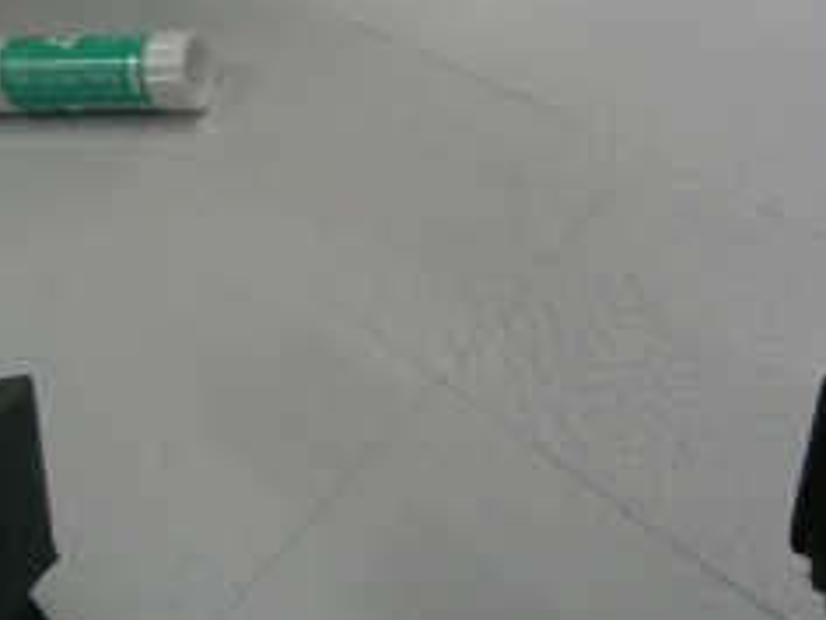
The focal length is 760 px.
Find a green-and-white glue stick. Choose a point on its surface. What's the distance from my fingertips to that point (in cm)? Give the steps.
Where the fingertips would meet: pixel (408, 400), depth: about 11.2 cm
Green-and-white glue stick: pixel (78, 75), depth: about 25.5 cm
Ahead = object depth - fingertip depth = 25.5 - 11.2 = 14.3 cm
Right of the fingertips: about -9.9 cm
Down from the fingertips: about -10.1 cm
Straight-line distance = sqrt(ahead^2 + right^2 + down^2) = sqrt(14.3^2 + (-9.9)^2 + (-10.1)^2) = 20.1 cm
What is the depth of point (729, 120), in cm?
21.9
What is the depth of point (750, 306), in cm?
19.0
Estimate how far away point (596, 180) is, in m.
0.218
